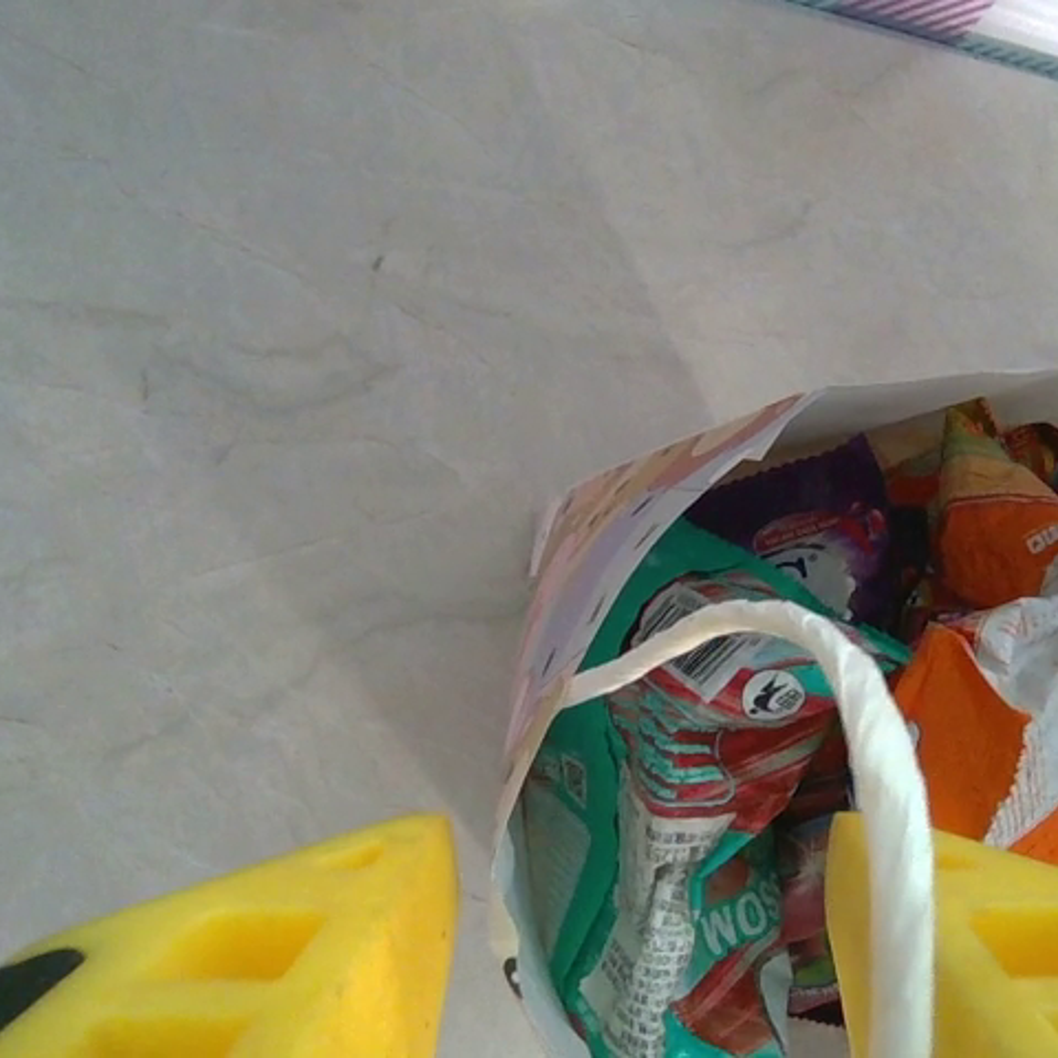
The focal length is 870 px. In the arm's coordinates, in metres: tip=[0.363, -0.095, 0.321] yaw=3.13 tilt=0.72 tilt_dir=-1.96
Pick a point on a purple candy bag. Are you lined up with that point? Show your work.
Purple candy bag: at (814, 519)
Where the gripper would land, going straight down: (423, 752)
Gap right in the image ≈ 0.084 m
Gap up in the image ≈ 0.066 m
Image right, in the arm's axes = (cos(yaw), sin(yaw)) = (cos(3.13), sin(3.13)) = (-1.000, 0.012)
Image up, in the arm's axes = (-sin(yaw), cos(yaw)) = (-0.012, -1.000)
Move = gap right × image right + gap up × image up = 0.084 × (-1.000, 0.012) + 0.066 × (-0.012, -1.000) = (-0.085, -0.065) m
New position = tip + move = (0.363, -0.095) + (-0.085, -0.065) = (0.278, -0.160) m
Length of the move = √((-0.085)² + (-0.065)²) = 0.107 m
Lined up (within 0.02 m)? 0.107 ≥ 0.02, so no
